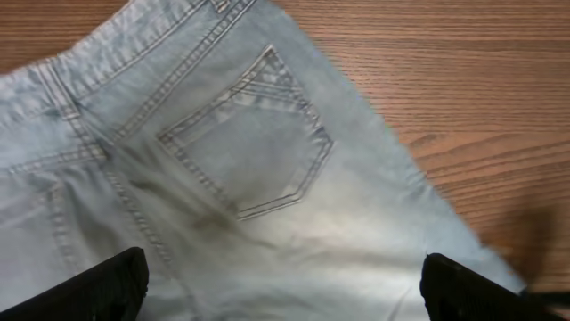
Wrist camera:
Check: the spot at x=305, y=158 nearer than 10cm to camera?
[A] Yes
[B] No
B
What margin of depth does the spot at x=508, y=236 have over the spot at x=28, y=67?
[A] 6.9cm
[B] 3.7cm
A
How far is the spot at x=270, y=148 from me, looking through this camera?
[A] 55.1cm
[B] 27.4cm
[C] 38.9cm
B
